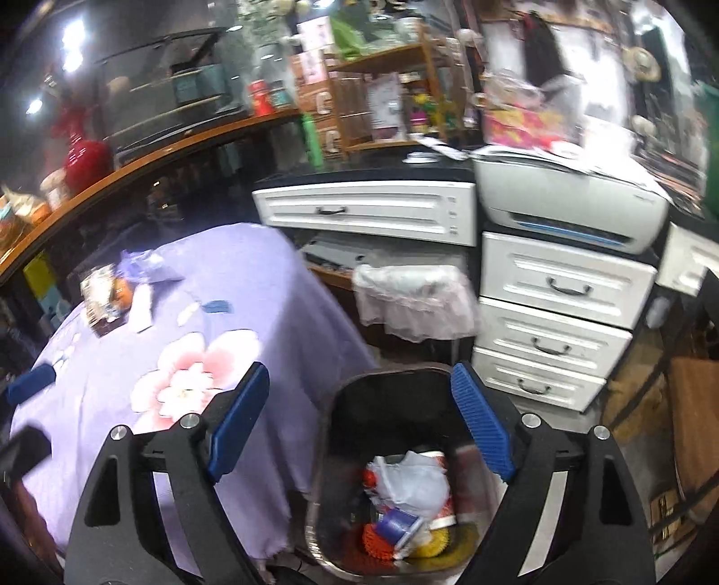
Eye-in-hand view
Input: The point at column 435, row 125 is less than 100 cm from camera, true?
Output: yes
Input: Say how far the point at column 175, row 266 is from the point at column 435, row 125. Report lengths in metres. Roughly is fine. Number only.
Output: 0.82
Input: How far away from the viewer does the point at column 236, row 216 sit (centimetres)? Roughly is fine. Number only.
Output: 162
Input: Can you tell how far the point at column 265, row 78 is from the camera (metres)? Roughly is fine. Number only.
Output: 1.04
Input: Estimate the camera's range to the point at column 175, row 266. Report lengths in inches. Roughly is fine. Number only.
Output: 19
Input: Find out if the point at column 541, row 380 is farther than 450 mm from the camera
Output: yes
